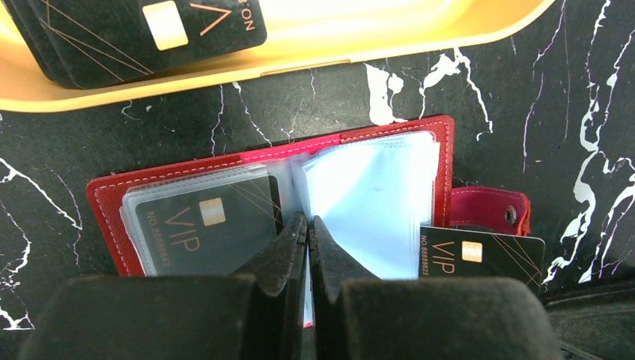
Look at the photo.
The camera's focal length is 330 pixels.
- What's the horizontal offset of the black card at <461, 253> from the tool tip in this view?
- From here, 2.9 inches right.
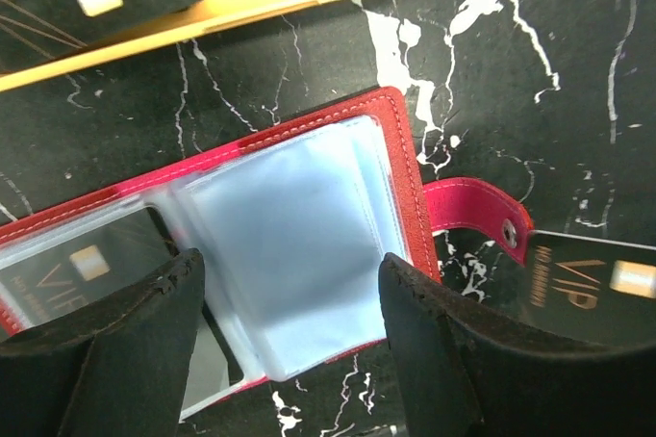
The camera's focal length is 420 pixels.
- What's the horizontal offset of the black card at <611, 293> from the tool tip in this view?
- From here, 3.5 inches right.
